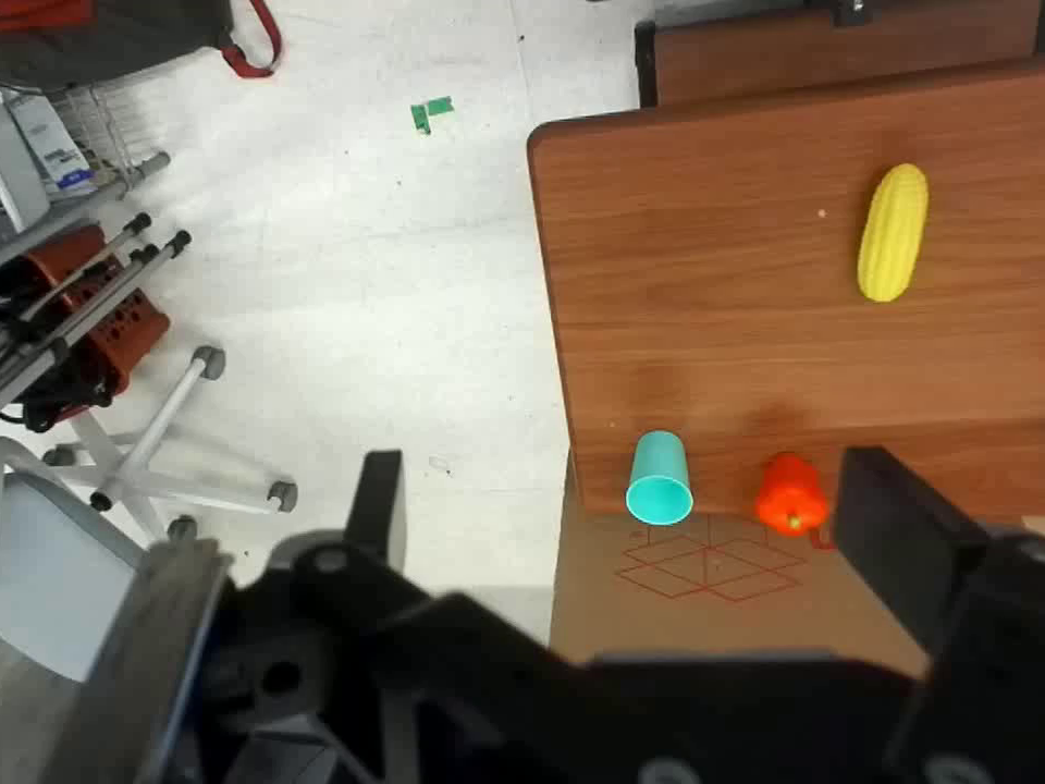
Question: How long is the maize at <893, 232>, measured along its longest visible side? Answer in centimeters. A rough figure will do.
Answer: 10 cm.

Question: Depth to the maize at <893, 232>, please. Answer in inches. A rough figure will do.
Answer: 21 in.

